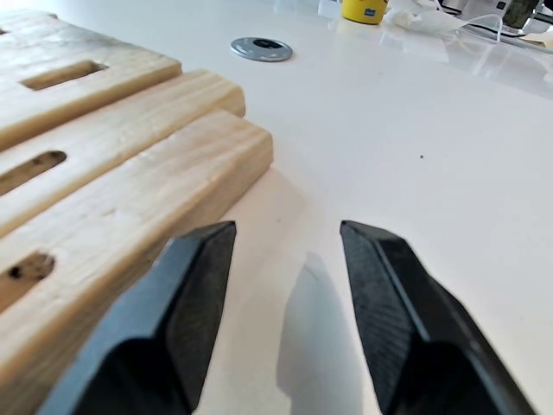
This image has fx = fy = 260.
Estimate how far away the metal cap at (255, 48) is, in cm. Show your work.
Real span ≈ 6.0 cm
Opposite edges: (230, 46), (293, 53)
Apparent span = √((293 − 230)² + (53 − 46)²) = 63 px
Depth = focal length × real span ÷ apparent span = 260 × 6.0 ÷ 63 = 24.8 cm
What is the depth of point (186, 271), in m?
0.064
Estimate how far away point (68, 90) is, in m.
0.116
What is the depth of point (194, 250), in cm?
7.1
